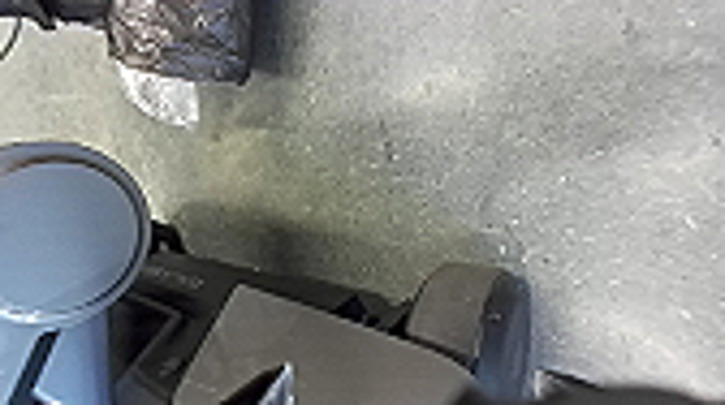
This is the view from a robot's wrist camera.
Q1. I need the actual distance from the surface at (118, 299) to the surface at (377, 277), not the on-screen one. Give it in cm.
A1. 26.3

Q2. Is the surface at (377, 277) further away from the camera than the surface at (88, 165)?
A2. Yep

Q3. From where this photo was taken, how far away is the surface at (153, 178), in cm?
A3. 69.9

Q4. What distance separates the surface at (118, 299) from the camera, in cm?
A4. 36.9

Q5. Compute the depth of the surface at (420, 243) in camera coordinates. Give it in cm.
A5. 41.1

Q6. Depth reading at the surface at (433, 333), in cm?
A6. 27.9

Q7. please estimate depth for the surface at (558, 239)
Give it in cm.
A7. 33.3

